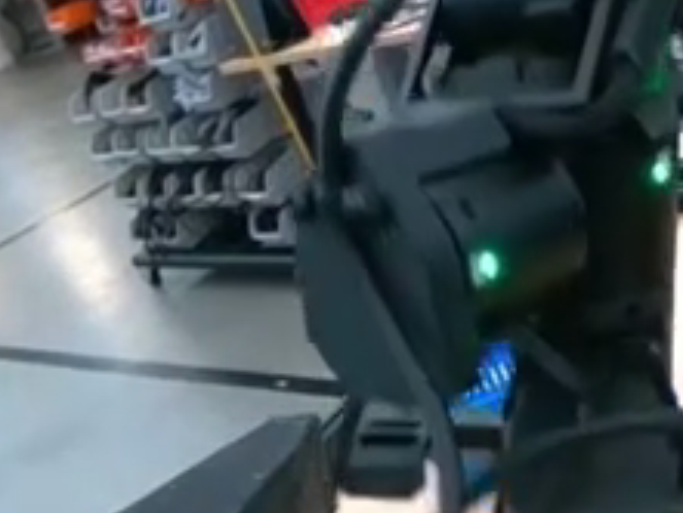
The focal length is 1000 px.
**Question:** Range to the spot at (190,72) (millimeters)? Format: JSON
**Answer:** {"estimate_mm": 3145}

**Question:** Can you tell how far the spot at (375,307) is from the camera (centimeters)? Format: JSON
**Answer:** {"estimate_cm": 26.8}

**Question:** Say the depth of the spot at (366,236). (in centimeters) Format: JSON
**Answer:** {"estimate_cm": 26.9}

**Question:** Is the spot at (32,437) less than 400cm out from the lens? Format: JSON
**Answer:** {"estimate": true}

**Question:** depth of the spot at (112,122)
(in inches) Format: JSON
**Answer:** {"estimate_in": 141.6}

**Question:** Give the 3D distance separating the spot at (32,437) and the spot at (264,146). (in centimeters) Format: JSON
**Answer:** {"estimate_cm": 110.0}

